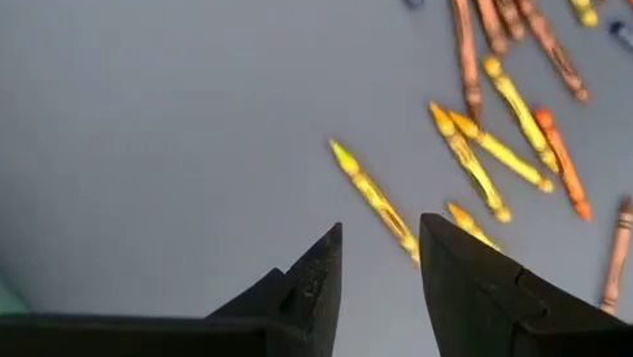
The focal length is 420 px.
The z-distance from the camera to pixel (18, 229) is 18.7 centimetres.
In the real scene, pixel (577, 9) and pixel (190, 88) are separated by 23.3 centimetres, point to point.
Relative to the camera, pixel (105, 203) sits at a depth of 19.5 centimetres.
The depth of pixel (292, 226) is 22.5 centimetres.
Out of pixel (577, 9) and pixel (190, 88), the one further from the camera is pixel (577, 9).
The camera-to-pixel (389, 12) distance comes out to 21.3 centimetres.
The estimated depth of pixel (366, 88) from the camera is 21.9 centimetres.
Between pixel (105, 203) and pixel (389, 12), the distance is 16.6 centimetres.
